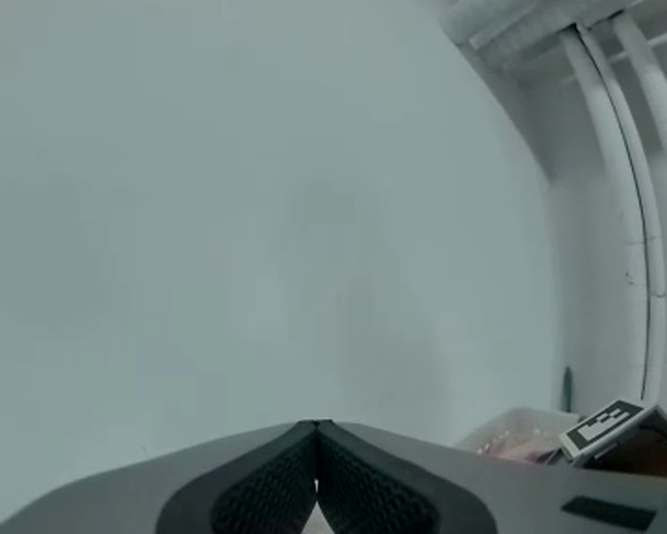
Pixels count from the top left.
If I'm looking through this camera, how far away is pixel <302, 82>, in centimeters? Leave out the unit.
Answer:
47.6
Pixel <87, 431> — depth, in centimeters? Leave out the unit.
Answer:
26.0
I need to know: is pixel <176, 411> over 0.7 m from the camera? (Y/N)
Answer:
N.
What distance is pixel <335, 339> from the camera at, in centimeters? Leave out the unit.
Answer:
44.7
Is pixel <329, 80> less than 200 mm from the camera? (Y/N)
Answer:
N.
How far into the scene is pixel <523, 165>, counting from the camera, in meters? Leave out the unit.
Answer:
0.849
